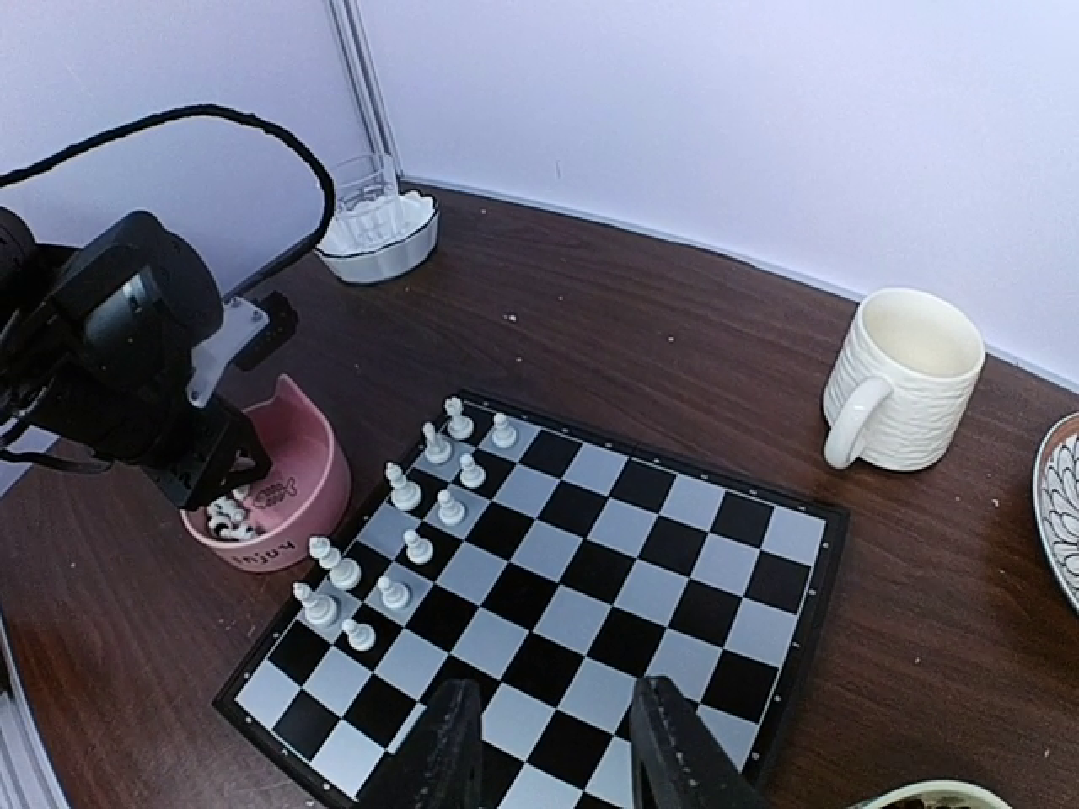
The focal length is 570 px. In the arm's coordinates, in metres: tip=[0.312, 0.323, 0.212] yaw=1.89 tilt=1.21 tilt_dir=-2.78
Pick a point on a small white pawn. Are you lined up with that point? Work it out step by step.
Small white pawn: pixel (450, 509)
Going straight down, the gripper lands at: (611, 802)
Offset right in the picture ≈ -0.083 m
Offset up in the picture ≈ 0.165 m
Picture right, in the arm's axes = (cos(yaw), sin(yaw)) = (cos(1.89), sin(1.89)) = (-0.314, 0.949)
Picture up, in the arm's axes = (-sin(yaw), cos(yaw)) = (-0.949, -0.314)
Move = offset right * picture right + offset up * picture up = -0.083 * (-0.314, 0.949) + 0.165 * (-0.949, -0.314) = (-0.131, -0.131) m
Target = tip + move = (0.312, 0.323) + (-0.131, -0.131) = (0.181, 0.192) m
Distance to move = sqrt((-0.131)^2 + (-0.131)^2) = 0.185 m
Lined up (within 0.02 m)? 0.185 >= 0.02, so no
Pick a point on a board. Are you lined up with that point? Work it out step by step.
Board: pixel (604, 563)
Going straight down, the gripper lands at: (611, 802)
Offset right in the picture ≈ 0.004 m
Offset up in the picture ≈ 0.128 m
Picture right, in the arm's axes = (cos(yaw), sin(yaw)) = (cos(1.89), sin(1.89)) = (-0.314, 0.949)
Picture up, in the arm's axes = (-sin(yaw), cos(yaw)) = (-0.949, -0.314)
Move = offset right * picture right + offset up * picture up = 0.004 * (-0.314, 0.949) + 0.128 * (-0.949, -0.314) = (-0.123, -0.036) m
Target = tip + move = (0.312, 0.323) + (-0.123, -0.036) = (0.189, 0.287) m
Distance to move = sqrt((-0.123)^2 + (-0.036)^2) = 0.128 m
Lined up (within 0.02 m)? 0.128 >= 0.02, so no
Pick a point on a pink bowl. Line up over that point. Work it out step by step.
Pink bowl: pixel (297, 472)
Going straight down, the gripper lands at: (611, 802)
Offset right in the picture ≈ -0.210 m
Offset up in the picture ≈ 0.213 m
Picture right, in the arm's axes = (cos(yaw), sin(yaw)) = (cos(1.89), sin(1.89)) = (-0.314, 0.949)
Picture up, in the arm's axes = (-sin(yaw), cos(yaw)) = (-0.949, -0.314)
Move = offset right * picture right + offset up * picture up = -0.210 * (-0.314, 0.949) + 0.213 * (-0.949, -0.314) = (-0.136, -0.266) m
Target = tip + move = (0.312, 0.323) + (-0.136, -0.266) = (0.176, 0.057) m
Distance to move = sqrt((-0.136)^2 + (-0.266)^2) = 0.299 m
Lined up already (within 0.02 m)? 0.299 >= 0.02, so no
